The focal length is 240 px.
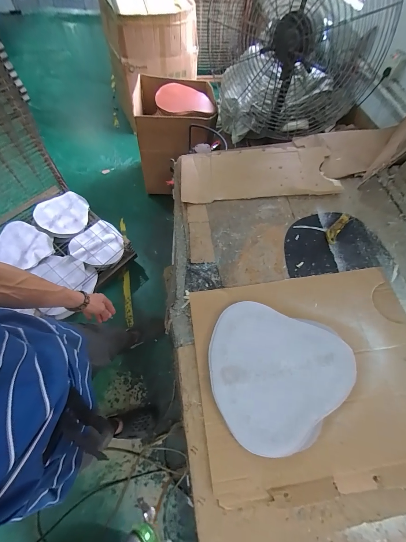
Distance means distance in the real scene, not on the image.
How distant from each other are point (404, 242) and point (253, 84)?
0.894 metres

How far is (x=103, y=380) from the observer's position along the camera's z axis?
1.263 meters

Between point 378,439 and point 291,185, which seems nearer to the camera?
point 378,439

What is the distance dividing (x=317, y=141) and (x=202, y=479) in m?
1.219

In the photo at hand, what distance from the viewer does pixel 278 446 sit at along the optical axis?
51.8 cm

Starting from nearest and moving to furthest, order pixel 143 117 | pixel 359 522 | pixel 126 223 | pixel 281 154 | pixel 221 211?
1. pixel 359 522
2. pixel 221 211
3. pixel 281 154
4. pixel 143 117
5. pixel 126 223

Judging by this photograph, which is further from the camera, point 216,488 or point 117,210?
point 117,210

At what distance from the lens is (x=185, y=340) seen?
69.9 cm

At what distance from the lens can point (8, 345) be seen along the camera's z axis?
0.324 meters

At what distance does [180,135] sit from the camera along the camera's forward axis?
1384 mm

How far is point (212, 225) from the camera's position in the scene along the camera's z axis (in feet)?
2.777

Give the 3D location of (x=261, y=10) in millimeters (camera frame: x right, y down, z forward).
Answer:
(221, -982, 894)

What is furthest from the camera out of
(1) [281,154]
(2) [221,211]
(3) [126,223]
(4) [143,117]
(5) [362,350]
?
(3) [126,223]

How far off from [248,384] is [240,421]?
0.264ft

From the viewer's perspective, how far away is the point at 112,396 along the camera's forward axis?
4.067 ft

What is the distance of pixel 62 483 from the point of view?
41.5cm

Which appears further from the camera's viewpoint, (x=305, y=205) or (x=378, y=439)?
(x=305, y=205)

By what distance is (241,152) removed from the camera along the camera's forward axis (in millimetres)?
995

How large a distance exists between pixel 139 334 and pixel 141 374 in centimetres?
21.6

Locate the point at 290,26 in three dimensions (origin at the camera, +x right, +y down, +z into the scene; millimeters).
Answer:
(315, -876, 853)

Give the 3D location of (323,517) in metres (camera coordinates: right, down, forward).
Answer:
(0.259, 0.531, 0.512)

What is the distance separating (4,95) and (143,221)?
96.6 cm

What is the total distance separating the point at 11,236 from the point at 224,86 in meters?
1.472
